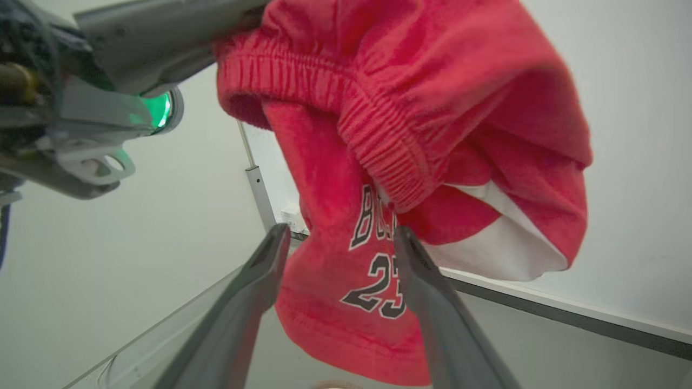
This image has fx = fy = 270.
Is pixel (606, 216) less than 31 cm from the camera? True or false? False
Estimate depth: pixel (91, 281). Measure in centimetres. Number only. 56.6
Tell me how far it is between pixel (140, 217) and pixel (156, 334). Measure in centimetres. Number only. 31.8
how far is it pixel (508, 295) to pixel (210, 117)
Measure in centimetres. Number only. 93.8
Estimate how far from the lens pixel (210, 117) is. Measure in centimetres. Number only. 72.2
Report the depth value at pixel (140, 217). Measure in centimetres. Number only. 63.0
